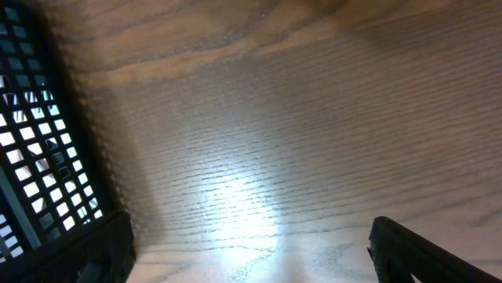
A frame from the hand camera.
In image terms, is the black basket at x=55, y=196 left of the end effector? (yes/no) Yes
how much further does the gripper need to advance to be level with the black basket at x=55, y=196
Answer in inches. About 3 in along the axis.
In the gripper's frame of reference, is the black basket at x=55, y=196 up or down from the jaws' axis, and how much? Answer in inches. Move the gripper 2 in down.
